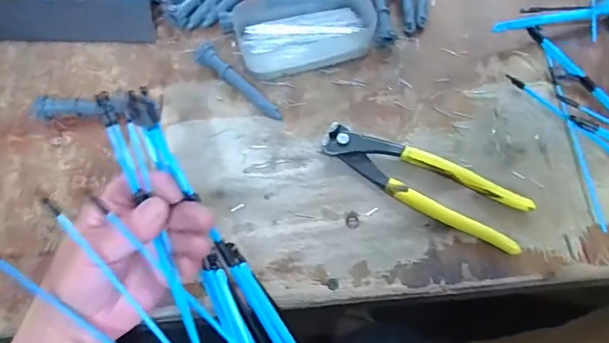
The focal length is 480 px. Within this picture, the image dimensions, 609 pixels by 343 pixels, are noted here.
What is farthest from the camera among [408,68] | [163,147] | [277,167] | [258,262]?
[408,68]

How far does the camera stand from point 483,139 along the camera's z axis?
1.300 feet

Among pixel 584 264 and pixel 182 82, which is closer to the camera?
pixel 584 264

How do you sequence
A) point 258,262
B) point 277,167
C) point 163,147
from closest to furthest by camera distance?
point 163,147
point 258,262
point 277,167

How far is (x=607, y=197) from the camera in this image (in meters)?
0.377

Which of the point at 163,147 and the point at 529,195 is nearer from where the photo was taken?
the point at 163,147

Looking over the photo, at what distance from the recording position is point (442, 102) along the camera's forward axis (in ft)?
1.350

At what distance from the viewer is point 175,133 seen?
397 millimetres

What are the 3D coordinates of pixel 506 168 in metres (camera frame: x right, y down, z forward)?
(0.164, -0.002, 0.389)

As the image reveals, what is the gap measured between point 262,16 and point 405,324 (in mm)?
821

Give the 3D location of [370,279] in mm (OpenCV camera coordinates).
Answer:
(48, 78, 346)

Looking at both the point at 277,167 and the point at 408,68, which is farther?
the point at 408,68

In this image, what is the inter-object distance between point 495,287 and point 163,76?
1.049 ft

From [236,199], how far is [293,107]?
9.5 cm

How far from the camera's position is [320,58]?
42.2 centimetres

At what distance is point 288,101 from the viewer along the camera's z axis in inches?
16.09

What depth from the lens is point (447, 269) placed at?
13.67 inches

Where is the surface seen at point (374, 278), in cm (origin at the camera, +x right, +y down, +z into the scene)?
(5.1, 7.7, 34.7)

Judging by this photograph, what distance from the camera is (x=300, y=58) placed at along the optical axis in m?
0.418

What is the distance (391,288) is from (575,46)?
0.291 meters

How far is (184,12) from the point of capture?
43.8cm

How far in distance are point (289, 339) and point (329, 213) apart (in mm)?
97

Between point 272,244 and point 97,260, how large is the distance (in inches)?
5.06
